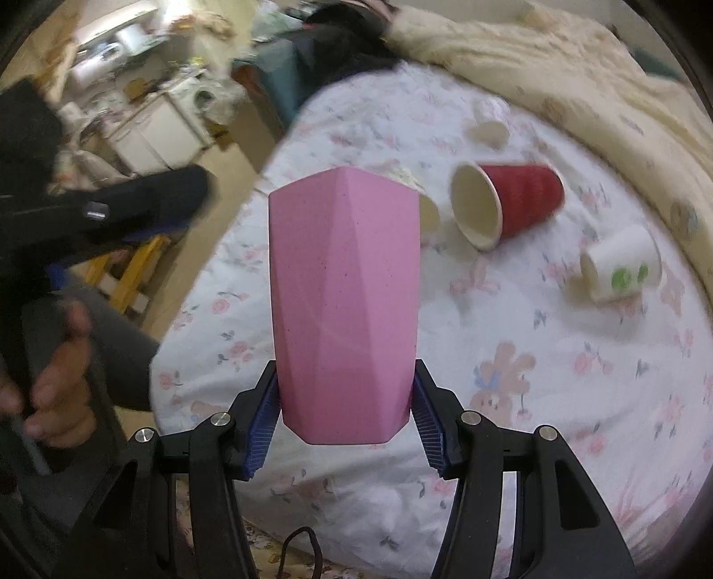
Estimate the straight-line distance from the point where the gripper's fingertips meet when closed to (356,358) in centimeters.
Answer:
4.4

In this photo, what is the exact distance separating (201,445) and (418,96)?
0.646 m

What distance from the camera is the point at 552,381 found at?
173 mm

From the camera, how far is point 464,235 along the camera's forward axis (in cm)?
27.3

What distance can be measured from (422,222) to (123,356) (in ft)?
1.313

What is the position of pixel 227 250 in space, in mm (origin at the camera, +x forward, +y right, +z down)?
(356, -165, -64)

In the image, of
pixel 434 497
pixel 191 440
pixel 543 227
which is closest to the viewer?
pixel 191 440

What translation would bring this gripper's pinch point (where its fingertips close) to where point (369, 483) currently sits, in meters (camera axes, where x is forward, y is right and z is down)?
(0.045, 0.017, 0.107)

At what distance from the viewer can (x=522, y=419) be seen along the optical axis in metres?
0.167

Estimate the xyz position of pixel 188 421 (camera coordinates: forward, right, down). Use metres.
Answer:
(0.238, -0.169, 0.134)

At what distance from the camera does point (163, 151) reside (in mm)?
1837

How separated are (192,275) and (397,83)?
1197 mm

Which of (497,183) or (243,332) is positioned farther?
(243,332)

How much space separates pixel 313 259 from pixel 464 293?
198mm

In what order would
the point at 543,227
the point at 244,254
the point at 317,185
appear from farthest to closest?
1. the point at 244,254
2. the point at 543,227
3. the point at 317,185

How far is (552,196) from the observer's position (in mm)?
215

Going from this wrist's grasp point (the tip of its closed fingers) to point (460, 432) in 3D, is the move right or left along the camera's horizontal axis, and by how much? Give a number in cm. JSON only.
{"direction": "right", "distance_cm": 3.5}

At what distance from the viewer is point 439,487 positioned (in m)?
0.158

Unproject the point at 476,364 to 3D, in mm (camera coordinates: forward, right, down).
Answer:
(206, 109, 57)

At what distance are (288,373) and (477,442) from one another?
2.61 inches

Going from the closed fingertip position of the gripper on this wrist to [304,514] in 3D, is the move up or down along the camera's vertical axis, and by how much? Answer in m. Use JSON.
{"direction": "down", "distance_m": 0.146}

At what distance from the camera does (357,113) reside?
0.472 meters

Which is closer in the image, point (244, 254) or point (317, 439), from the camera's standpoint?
point (317, 439)

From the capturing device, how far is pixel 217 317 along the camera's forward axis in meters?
0.297

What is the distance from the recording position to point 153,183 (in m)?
0.065

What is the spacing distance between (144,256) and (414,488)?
156.7 centimetres

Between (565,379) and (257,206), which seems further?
(257,206)
